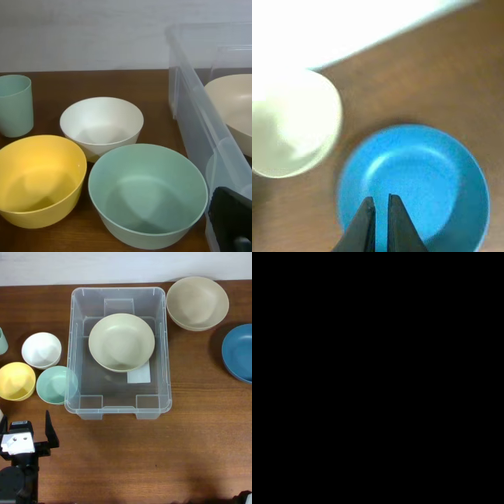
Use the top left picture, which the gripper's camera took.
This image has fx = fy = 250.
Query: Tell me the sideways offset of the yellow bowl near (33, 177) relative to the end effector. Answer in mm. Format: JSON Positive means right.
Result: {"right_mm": -73}
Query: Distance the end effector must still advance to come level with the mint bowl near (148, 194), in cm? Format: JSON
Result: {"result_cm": 15.7}
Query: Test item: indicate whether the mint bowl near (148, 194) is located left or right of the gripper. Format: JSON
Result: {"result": "right"}
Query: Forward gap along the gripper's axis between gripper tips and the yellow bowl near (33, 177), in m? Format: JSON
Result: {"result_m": 0.173}
